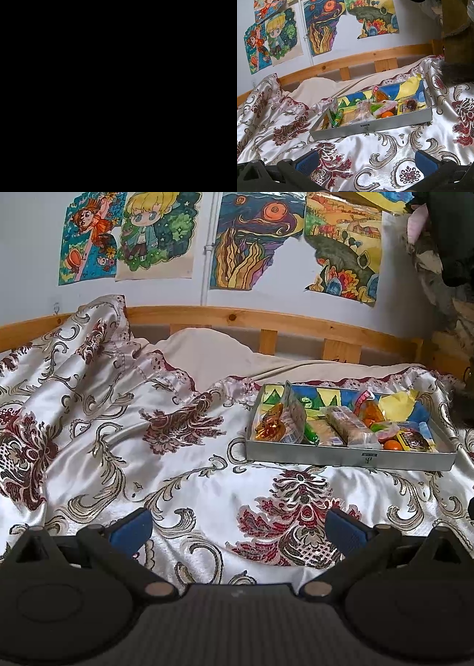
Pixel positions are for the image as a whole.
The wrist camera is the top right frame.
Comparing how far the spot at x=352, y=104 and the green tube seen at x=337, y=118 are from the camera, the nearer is the green tube seen at x=337, y=118.
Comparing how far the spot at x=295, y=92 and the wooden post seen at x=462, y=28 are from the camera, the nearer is the wooden post seen at x=462, y=28.
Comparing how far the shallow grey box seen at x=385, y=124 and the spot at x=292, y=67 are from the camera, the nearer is the shallow grey box seen at x=385, y=124.
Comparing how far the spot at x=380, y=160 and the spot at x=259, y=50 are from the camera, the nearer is the spot at x=380, y=160.
